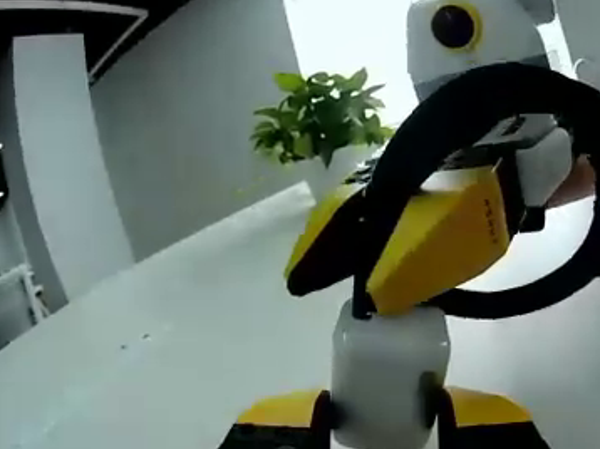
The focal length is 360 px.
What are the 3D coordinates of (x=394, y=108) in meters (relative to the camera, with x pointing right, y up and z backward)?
(0.568, 0.730, -2.071)

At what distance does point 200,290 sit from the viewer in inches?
20.63

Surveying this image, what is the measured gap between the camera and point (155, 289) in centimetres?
62.7

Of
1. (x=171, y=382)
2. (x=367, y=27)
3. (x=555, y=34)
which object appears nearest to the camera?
(x=171, y=382)

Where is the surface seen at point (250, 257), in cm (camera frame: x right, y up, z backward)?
(-8.8, -5.7, -62.2)

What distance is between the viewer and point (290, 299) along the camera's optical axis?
37.8cm

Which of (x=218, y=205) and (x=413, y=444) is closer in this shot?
(x=413, y=444)

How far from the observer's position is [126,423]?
0.230m

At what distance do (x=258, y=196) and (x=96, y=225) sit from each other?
134.2cm

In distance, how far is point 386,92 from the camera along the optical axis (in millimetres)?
2068

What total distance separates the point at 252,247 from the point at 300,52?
1932mm

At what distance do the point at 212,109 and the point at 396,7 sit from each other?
1543 millimetres

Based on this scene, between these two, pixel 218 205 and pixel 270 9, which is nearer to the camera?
pixel 270 9

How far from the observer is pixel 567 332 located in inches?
6.41

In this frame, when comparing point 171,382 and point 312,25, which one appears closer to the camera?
point 171,382

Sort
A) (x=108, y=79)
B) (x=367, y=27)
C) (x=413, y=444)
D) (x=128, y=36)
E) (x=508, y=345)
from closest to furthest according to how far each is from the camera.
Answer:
(x=413, y=444), (x=508, y=345), (x=367, y=27), (x=128, y=36), (x=108, y=79)

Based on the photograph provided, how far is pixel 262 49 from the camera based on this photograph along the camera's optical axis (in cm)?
230.8

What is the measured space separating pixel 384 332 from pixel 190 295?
464mm

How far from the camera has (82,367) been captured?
36.2 centimetres

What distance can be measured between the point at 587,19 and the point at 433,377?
2355mm

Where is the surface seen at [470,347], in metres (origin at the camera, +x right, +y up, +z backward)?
(0.104, -0.078, -0.195)

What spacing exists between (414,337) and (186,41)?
3077mm

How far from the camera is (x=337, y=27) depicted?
206.6cm
